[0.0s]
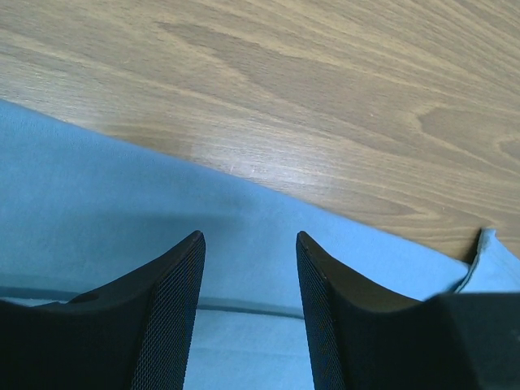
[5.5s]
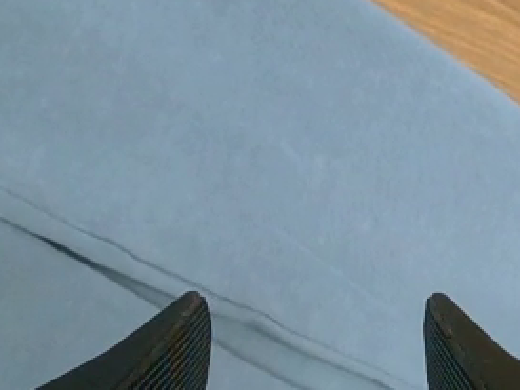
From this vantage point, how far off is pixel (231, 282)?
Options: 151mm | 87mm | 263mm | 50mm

263mm

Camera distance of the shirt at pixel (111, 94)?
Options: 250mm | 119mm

250mm

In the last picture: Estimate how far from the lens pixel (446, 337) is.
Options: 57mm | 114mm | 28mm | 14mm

114mm

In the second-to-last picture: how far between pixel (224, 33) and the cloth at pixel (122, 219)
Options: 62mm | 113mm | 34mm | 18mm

113mm

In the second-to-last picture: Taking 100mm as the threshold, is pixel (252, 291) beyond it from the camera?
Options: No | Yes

Yes

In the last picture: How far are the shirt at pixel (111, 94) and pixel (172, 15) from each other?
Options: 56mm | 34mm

34mm

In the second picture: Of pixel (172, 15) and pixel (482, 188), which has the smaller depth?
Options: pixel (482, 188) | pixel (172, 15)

pixel (172, 15)

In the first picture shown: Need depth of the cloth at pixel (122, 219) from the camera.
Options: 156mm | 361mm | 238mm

156mm

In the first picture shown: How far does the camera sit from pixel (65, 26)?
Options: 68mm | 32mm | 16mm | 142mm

142mm

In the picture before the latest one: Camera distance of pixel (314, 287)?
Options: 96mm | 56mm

96mm

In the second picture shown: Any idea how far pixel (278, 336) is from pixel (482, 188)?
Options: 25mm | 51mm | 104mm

104mm

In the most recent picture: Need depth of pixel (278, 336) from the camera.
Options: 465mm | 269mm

269mm

